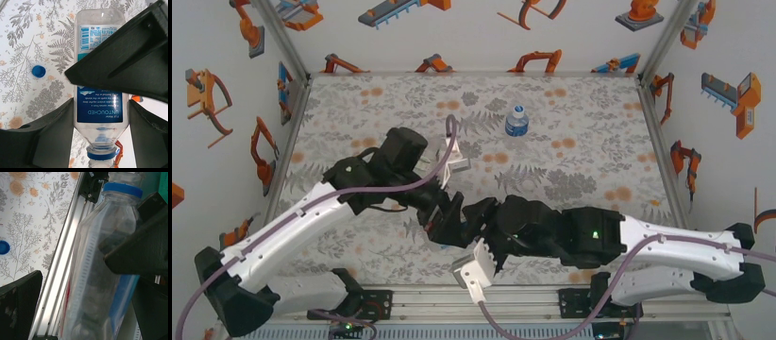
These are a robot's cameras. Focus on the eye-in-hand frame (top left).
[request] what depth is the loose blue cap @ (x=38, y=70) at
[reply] 35.0 cm
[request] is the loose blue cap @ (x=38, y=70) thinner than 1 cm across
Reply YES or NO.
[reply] NO
